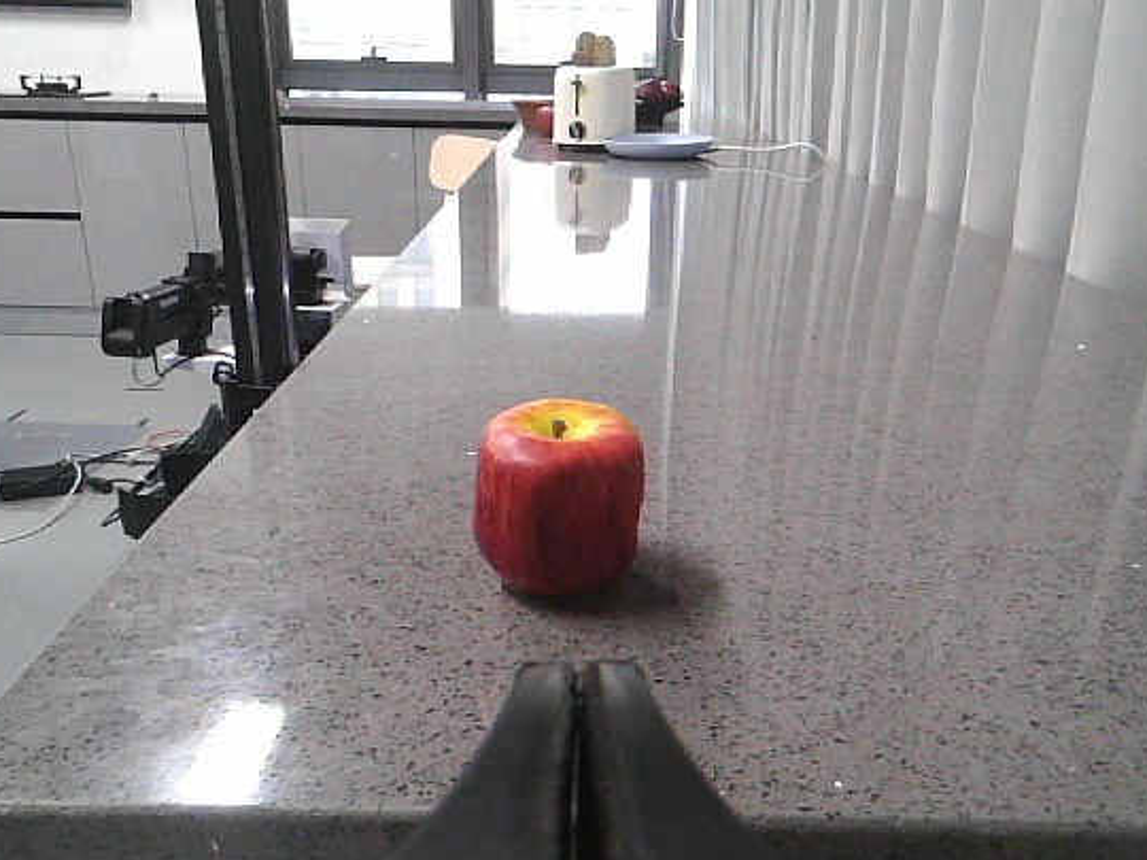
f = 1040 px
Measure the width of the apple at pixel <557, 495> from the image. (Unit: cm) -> 6.1cm
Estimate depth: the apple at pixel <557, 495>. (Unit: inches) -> 14.3in
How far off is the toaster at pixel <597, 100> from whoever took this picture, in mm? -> 2229mm
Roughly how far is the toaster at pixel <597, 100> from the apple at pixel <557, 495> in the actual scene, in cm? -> 202.8cm
